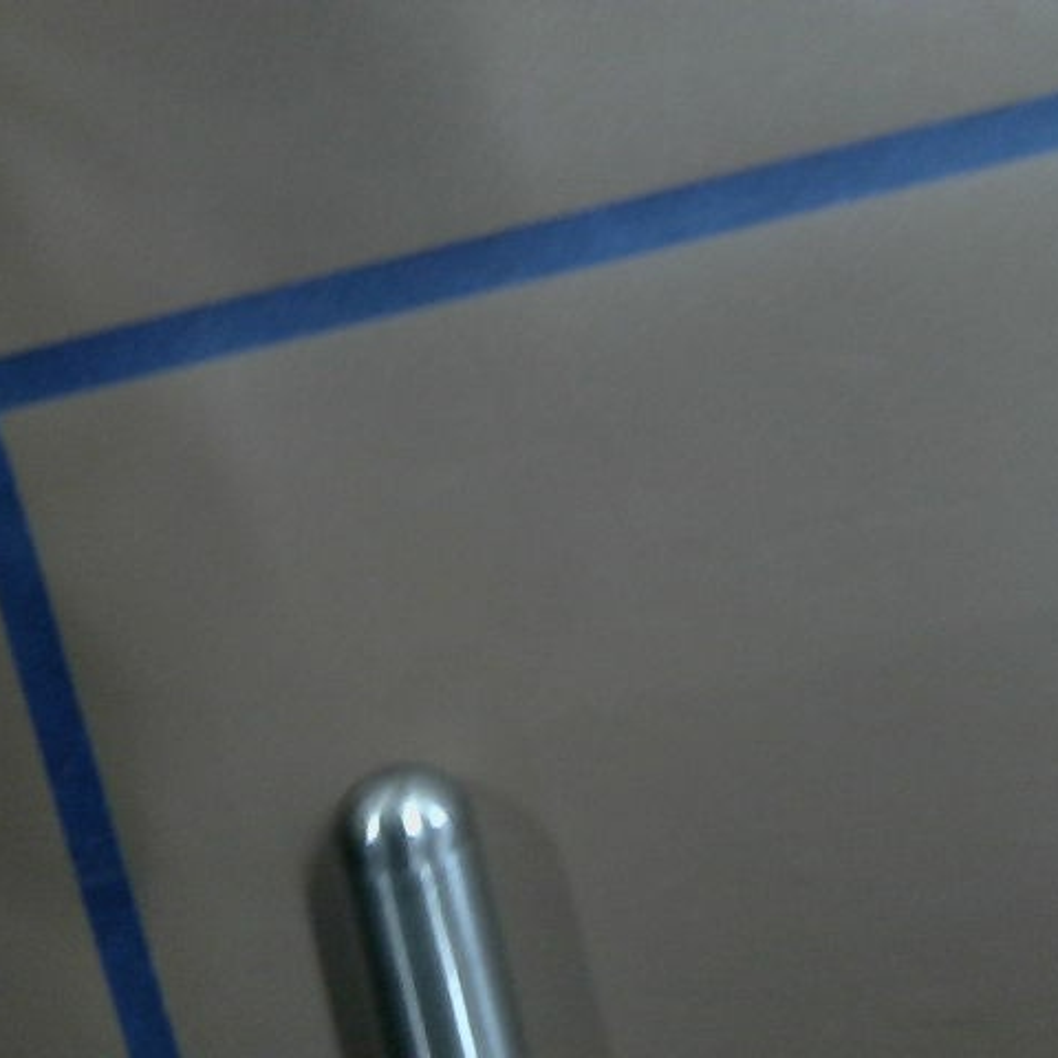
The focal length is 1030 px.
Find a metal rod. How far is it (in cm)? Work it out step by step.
Location: (408, 825)
Endpoints: (365, 933), (490, 905)
Span in pixels = √((490 - 365)² + (933 - 905)²) = 128 px
True span ≈ 2.1 cm
Distance from the camera = focal length × true span / span in pixels = 1030 × 2.1 / 128 = 16.9 cm
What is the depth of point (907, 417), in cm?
17.7
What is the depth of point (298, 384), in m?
0.18
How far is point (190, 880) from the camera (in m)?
0.19
